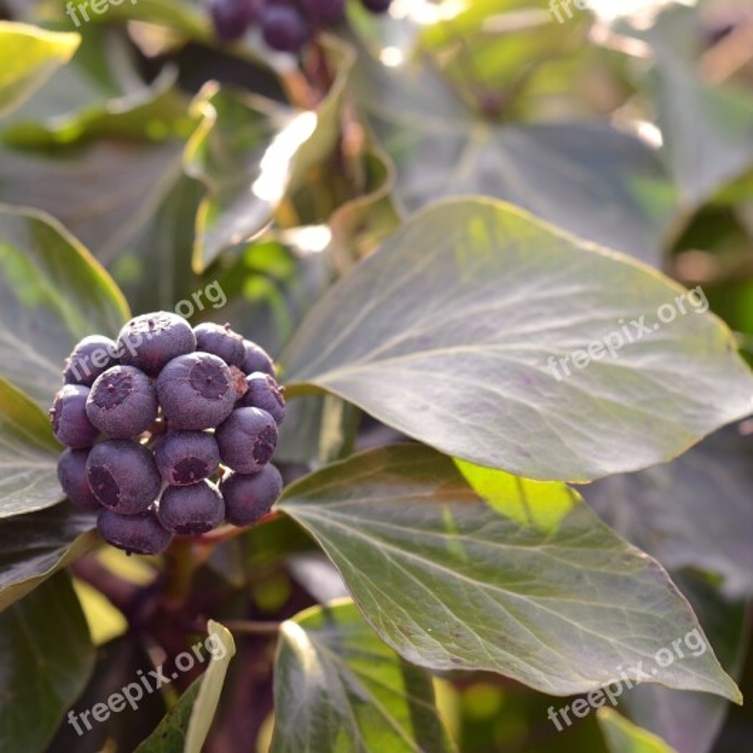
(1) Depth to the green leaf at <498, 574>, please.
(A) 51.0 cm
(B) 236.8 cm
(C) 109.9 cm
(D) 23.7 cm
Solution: (D) 23.7 cm
